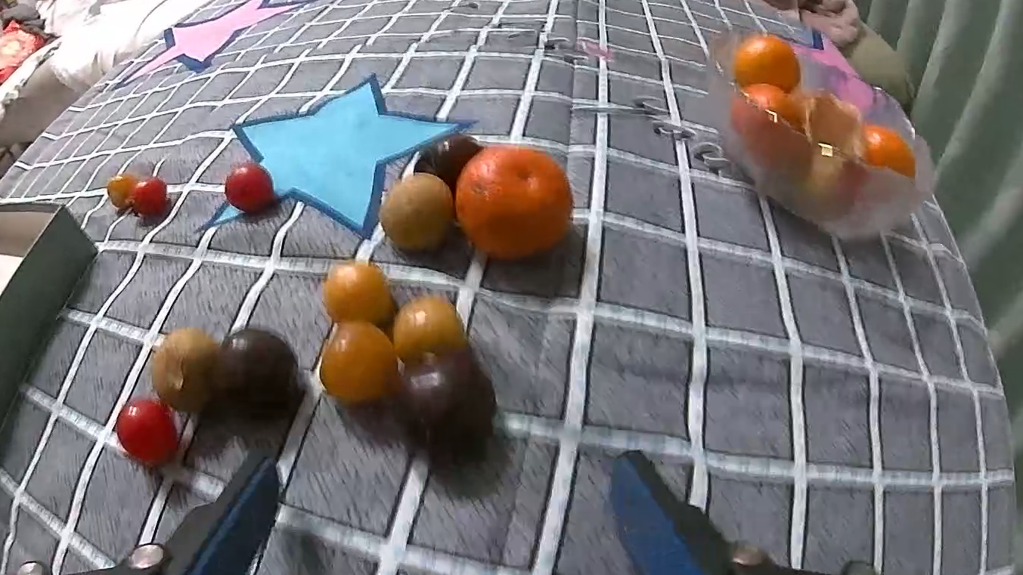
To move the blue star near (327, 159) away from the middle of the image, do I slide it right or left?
Left
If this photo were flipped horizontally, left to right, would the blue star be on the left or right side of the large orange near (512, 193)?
Right
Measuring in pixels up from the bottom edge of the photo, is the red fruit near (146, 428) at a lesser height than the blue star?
Yes
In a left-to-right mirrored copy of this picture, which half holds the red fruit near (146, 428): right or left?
Right
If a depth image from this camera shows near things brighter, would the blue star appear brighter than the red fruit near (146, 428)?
No
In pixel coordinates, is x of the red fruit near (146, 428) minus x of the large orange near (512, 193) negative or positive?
Negative
